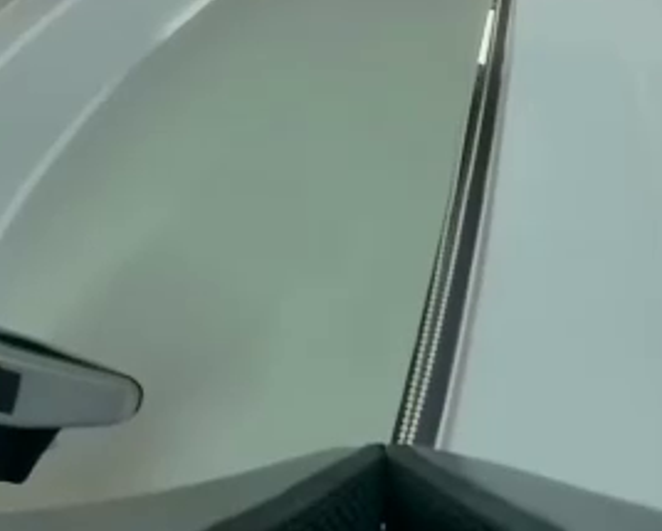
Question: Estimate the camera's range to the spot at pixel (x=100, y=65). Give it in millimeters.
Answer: 671mm

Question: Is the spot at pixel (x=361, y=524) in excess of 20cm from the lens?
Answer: No

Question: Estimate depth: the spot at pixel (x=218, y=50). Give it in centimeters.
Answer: 69.5cm

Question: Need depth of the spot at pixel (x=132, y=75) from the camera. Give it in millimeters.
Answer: 729mm

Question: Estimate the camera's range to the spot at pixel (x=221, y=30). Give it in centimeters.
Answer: 74.6cm

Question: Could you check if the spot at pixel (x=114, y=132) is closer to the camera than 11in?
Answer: No

